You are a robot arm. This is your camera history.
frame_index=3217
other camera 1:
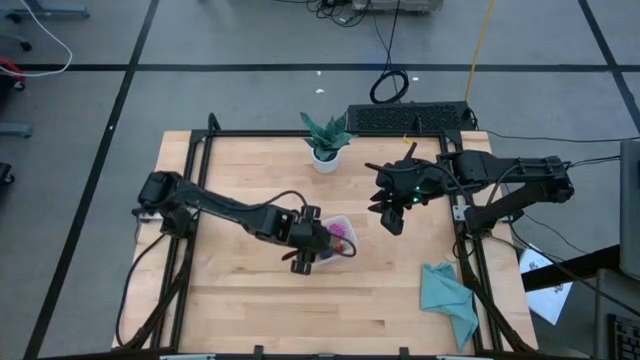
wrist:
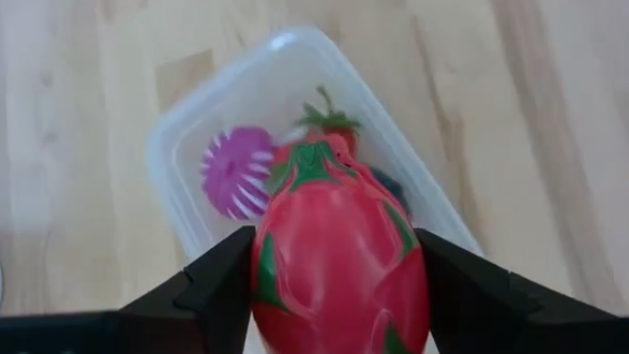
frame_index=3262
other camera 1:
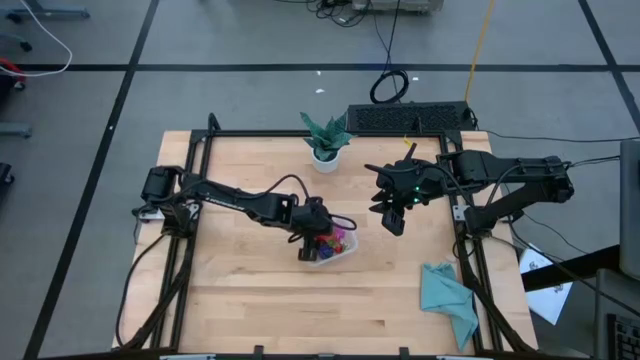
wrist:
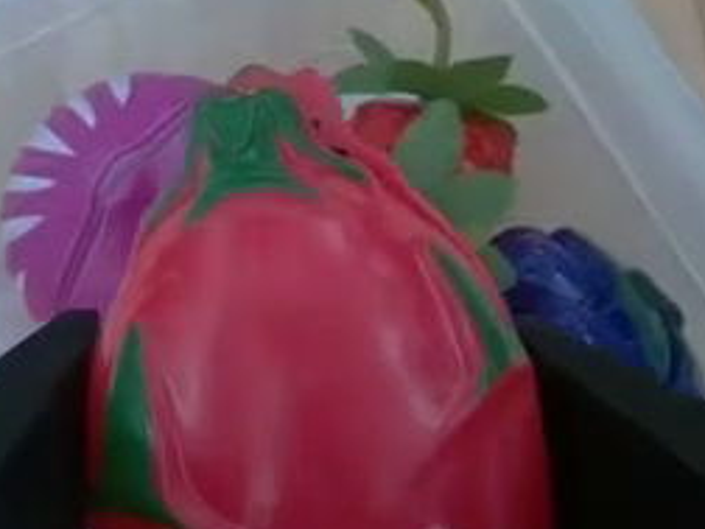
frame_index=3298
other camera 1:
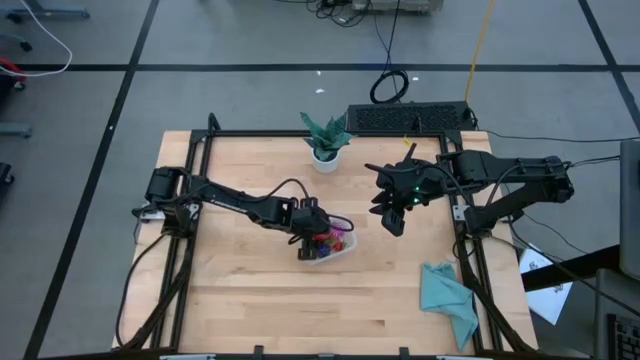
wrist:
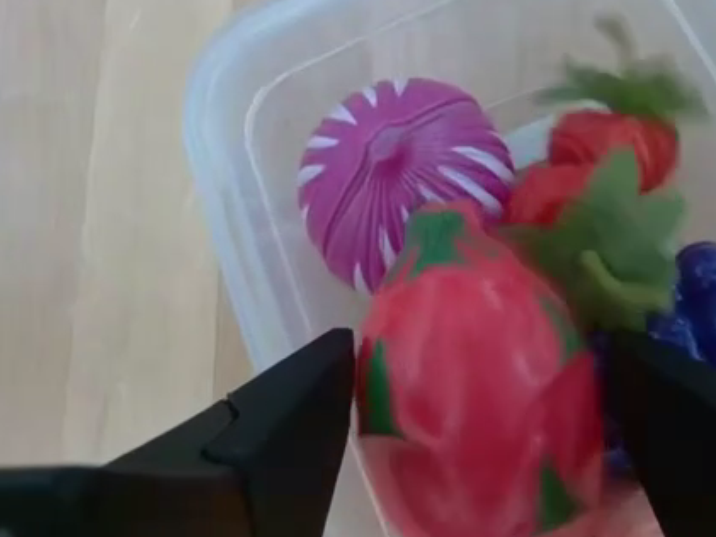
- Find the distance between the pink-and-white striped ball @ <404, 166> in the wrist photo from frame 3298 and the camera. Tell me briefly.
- Close to 12.1 cm.
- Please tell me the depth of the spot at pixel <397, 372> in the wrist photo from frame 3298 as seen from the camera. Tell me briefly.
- Depth: 8.9 cm.
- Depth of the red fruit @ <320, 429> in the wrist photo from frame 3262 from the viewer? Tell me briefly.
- Estimated at 7.6 cm.
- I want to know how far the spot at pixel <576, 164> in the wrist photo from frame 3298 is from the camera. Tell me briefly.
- 12.4 cm or so.
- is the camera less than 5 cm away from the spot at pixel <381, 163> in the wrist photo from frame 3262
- no
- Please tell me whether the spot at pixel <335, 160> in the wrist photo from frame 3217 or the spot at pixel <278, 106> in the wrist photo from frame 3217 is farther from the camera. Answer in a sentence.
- My answer is the spot at pixel <278, 106> in the wrist photo from frame 3217.
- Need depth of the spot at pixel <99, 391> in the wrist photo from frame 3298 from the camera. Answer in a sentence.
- It's about 17.6 cm away.
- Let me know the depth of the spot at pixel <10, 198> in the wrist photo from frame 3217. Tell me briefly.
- Approximately 27.0 cm.
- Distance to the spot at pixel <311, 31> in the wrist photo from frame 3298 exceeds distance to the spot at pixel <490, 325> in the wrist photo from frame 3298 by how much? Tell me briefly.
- 9.7 cm behind.
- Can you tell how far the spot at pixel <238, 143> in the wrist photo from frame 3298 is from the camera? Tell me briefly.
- Roughly 18.1 cm.
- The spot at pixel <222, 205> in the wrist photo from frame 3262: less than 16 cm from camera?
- yes
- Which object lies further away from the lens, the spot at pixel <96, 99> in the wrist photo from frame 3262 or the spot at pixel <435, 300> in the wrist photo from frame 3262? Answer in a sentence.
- The spot at pixel <96, 99> in the wrist photo from frame 3262 is farther.
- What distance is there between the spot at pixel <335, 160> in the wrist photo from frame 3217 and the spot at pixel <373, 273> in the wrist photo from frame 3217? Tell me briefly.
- Somewhere around 3.2 cm.
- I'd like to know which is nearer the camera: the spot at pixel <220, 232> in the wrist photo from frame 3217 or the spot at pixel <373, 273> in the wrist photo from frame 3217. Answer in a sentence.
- That would be the spot at pixel <373, 273> in the wrist photo from frame 3217.
